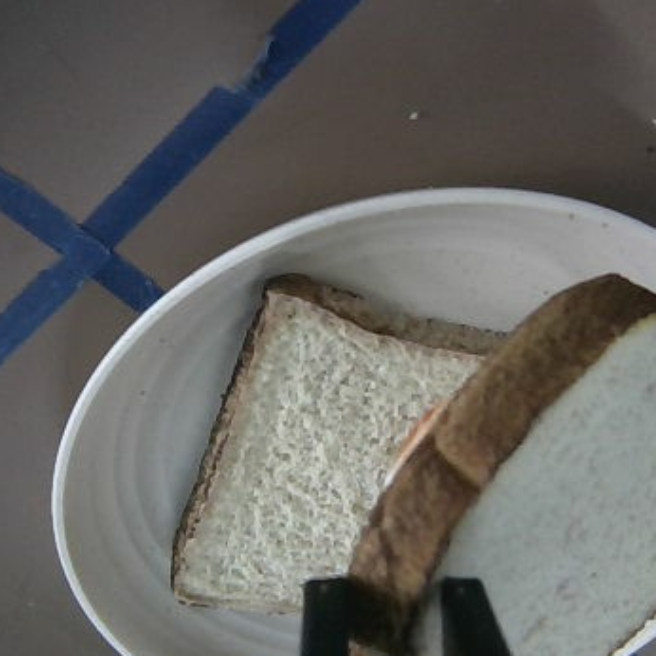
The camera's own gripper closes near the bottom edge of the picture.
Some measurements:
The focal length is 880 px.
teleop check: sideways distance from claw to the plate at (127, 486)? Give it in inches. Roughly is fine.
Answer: 3 to the left
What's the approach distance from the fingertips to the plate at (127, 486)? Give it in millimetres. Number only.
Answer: 82
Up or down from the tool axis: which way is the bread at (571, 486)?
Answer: up
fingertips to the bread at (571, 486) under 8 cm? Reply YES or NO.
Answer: YES
